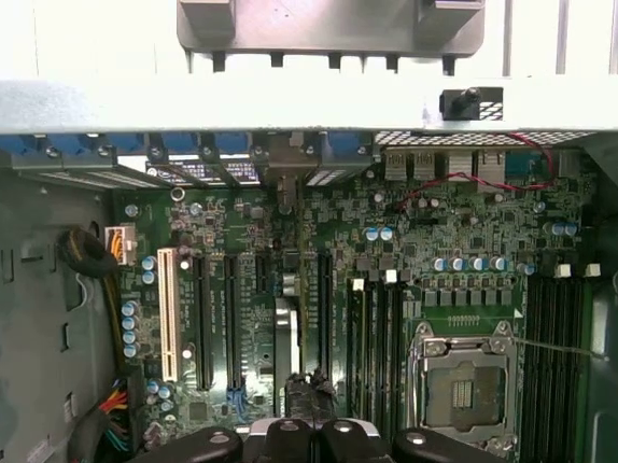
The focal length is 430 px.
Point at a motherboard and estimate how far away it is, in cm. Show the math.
Pixel: (378, 295)
Edge pixels: (122, 300), (548, 304)
Size in the image = √((548 − 122)² + (304 − 300)²) = 426 px
Actual size ≈ 28.7 cm
Depth = focal length × actual size ÷ size in the image = 430 × 28.7 ÷ 426 = 29.0 cm
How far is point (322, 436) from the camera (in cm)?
10.9
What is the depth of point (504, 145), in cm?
24.1
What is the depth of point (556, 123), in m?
0.129
